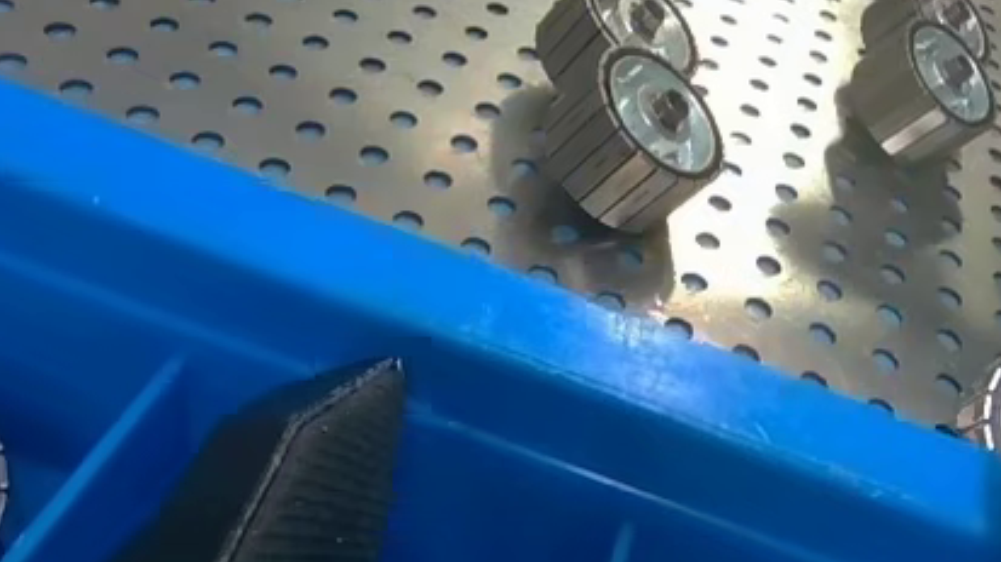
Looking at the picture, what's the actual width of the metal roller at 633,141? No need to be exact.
~0.04m

